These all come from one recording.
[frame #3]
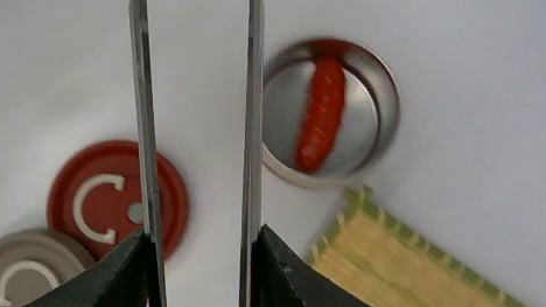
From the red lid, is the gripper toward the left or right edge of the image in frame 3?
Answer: right
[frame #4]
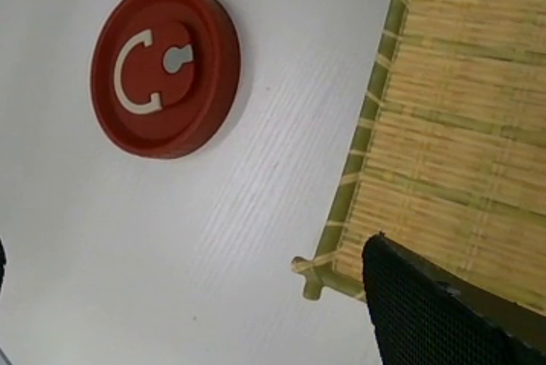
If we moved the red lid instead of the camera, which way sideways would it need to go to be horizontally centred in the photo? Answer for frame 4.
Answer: right
